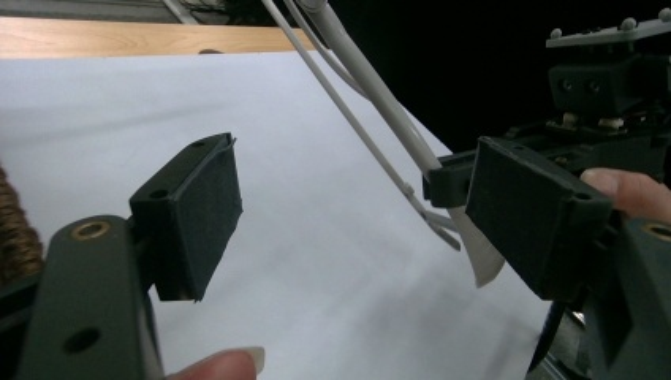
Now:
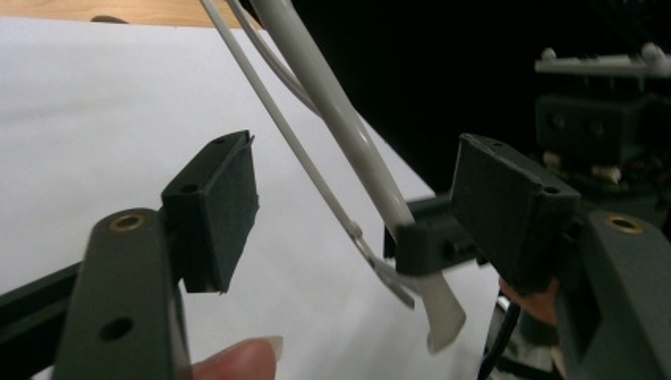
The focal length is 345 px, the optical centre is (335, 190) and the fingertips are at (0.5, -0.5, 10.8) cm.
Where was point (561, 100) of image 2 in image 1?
[568, 68]
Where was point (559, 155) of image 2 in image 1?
[575, 115]
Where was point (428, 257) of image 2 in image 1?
[454, 192]
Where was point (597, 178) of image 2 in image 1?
[601, 127]
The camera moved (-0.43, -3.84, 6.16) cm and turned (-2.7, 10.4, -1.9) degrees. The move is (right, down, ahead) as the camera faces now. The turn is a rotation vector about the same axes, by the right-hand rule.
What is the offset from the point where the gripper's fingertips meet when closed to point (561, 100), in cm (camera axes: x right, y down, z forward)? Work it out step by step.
Same point in image 1: (568, 68)
Lens distortion: small
Corrected for the turn = (568, 68) rotated by (2.7, -10.4, 1.9) degrees = (493, 69)
Shift in x = 493 - 561 = -68 px
Pixels from centre = 493 - 335 = 158 px
Depth = (focal length * move right - pixels from centre * move ahead) / shift = (345 * (-0.43) - 158 * 6.16) / (-68) = (-148.35 - 973.28) / (-68) = -1121.63 / (-68) = 16.5 cm
Right of the camera = (x - centre x) * depth / focal length = (561 - 335) * 16.5 / 345 = 10.8 cm
Down from the camera = (y - centre y) * depth / focal length = (100 - 190) * 16.5 / 345 = -4.3 cm
From the fingertips = (right, down, depth) - fingertips = (10.8, -4.3, 16.5) - (0.5, -0.5, 10.8) = (10.3, -3.8, 5.7) cm
Between the fingers? no
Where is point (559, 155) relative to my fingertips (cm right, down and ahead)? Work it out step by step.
Same point in image 1: (575, 115)
Lens distortion: small
Corrected for the turn = (575, 115) rotated by (2.7, -10.4, 1.9) degrees = (496, 112)
Shift in x = 496 - 559 = -63 px
Pixels from centre = 496 - 335 = 161 px
Depth = (focal length * move right - pixels from centre * move ahead) / shift = (345 * (-0.43) - 161 * 6.16) / (-63) = (-148.35 - 991.76) / (-63) = -1140.11 / (-63) = 18.1 cm
Right of the camera: about 11.9 cm
Down from the camera: about -1.8 cm
From the fingertips = (right, down, depth) - fingertips = (11.9, -1.8, 18.1) - (0.5, -0.5, 10.8) = (11.4, -1.3, 7.3) cm
Between the fingers? no
